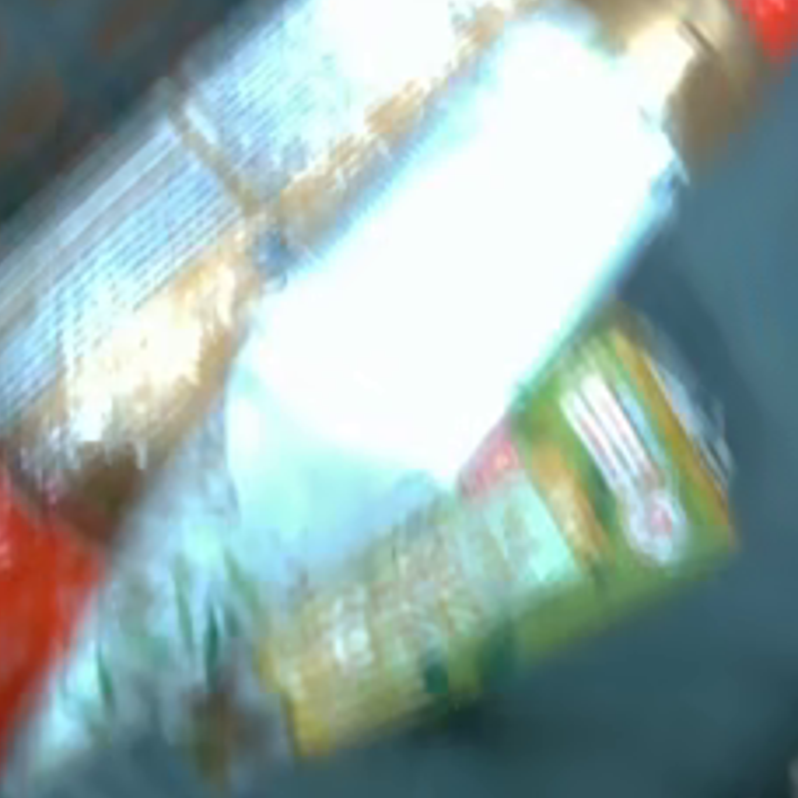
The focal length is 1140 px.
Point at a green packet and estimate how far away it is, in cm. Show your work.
Location: (579, 526)
Opposite edges: (256, 660), (702, 417)
Size in pixels = sqrt((702 - 256)**2 + (660 - 417)**2) = 508 px
True size ~ 11.5 cm
Distance from the camera = focal length * true size / size in pixels = 1140 * 11.5 / 508 = 25.8 cm
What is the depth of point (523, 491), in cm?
25.3
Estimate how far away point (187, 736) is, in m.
0.277
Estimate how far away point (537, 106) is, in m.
0.256
